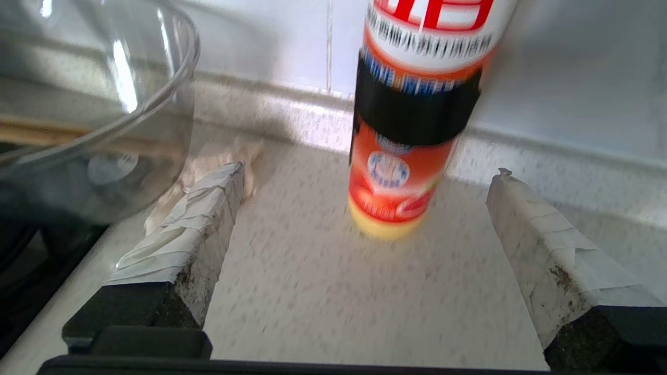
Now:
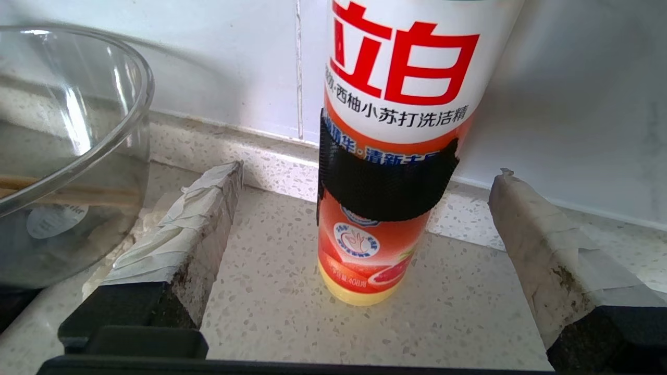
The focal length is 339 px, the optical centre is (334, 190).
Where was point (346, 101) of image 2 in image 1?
[387, 35]
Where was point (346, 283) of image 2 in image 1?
[376, 215]
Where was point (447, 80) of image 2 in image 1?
[476, 9]
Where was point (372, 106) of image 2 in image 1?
[412, 36]
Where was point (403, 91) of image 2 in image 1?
[439, 21]
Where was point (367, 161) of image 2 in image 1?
[403, 91]
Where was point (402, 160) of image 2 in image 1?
[434, 89]
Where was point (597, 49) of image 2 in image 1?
out of view
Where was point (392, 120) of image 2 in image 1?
[427, 49]
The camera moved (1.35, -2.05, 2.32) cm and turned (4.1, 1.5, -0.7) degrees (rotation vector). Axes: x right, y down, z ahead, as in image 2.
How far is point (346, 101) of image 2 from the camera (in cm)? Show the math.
Same point in image 1: (387, 35)
Lens distortion: small
With the camera's turn undone = (387, 35) rotated by (-4.1, -1.5, 0.7) degrees = (378, 65)
Disparity in y = 65 - 101 = -36 px
Pixels from centre = 65 - 190 = -125 px
Depth = (focal length * move down - pixels from centre * move ahead) / disparity = (339 * (-2.05) - (-125) * 2.32) / (-36) = (-694.95 - (-290)) / (-36) = -404.95 / (-36) = 11.2 cm
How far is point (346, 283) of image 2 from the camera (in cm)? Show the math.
Same point in image 1: (376, 215)
Lens distortion: small
With the camera's turn undone = (376, 215) rotated by (-4.1, -1.5, 0.7) degrees = (367, 240)
Disparity in y = 240 - 283 = -43 px
Pixels from centre = 240 - 190 = 50 px
Depth = (focal length * move down - pixels from centre * move ahead) / disparity = (339 * (-2.05) - 50 * 2.32) / (-43) = (-694.95 - 116) / (-43) = -810.95 / (-43) = 18.9 cm
